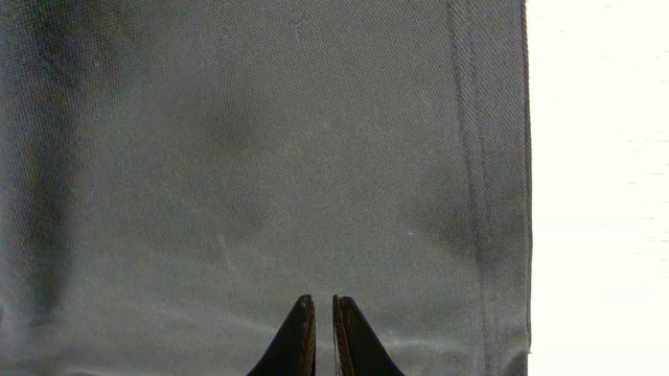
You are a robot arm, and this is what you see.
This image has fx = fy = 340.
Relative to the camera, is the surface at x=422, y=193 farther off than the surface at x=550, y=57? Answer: Yep
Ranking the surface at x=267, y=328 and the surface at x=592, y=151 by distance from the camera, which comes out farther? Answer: I think the surface at x=267, y=328.
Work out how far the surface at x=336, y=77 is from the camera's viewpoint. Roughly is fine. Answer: It's 12 cm away.
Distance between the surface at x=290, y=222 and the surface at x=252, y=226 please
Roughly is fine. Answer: It's about 2 cm.
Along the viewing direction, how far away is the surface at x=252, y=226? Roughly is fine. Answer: 15 cm from the camera.
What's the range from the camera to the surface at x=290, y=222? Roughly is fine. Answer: The depth is 15 cm.
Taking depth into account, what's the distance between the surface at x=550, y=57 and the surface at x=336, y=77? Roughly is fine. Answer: That's roughly 7 cm.
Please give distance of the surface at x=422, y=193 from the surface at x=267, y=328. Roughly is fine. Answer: Roughly 11 cm in a straight line.
